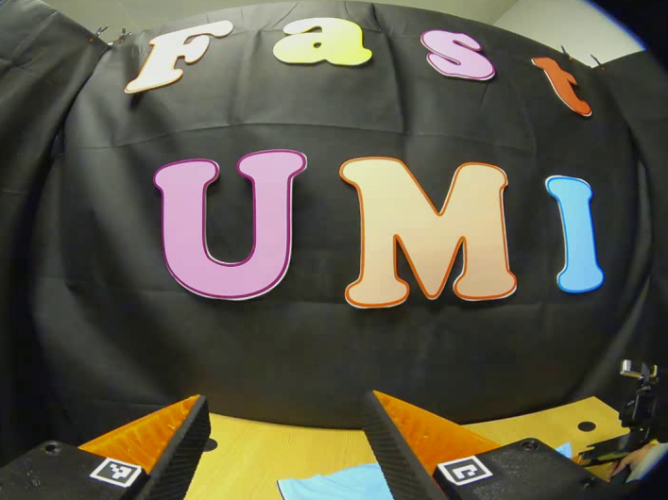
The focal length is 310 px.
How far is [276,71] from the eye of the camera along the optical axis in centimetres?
59.9

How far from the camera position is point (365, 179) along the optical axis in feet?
1.733

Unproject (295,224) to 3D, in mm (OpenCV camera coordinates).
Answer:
(-67, -52, 521)

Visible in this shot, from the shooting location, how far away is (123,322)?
0.513m

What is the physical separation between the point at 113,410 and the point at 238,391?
1.128ft

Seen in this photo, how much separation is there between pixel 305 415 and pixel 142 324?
401 millimetres

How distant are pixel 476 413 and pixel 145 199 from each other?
86.9 cm

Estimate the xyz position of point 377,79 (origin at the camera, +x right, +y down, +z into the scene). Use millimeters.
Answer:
(116, -445, 591)

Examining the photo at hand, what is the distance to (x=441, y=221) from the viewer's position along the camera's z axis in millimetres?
519

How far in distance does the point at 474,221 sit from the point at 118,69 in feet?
3.874

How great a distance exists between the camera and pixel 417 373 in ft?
1.667

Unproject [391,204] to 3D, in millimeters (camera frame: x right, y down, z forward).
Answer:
(103, -92, 522)

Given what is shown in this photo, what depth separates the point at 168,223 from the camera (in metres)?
0.523

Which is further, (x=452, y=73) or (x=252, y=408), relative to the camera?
(x=452, y=73)

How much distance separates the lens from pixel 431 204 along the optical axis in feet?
1.719

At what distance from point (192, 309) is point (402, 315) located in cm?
38.8

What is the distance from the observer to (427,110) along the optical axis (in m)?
0.576

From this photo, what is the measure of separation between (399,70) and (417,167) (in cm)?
32.1

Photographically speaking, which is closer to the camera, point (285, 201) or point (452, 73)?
point (285, 201)

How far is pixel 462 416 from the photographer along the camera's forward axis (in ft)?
1.631
